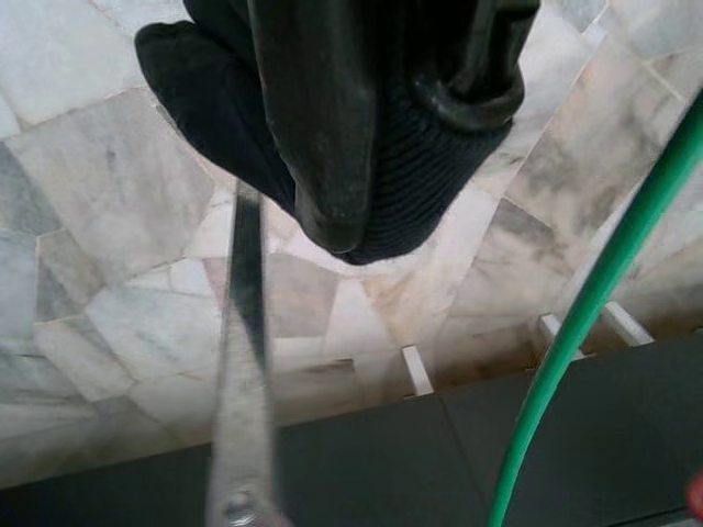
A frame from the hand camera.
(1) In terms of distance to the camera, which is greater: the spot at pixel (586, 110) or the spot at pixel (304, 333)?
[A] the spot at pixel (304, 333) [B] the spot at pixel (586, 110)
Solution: A
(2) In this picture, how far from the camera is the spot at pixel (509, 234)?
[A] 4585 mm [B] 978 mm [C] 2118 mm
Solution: B
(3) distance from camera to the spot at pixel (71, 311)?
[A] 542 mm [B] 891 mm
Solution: B
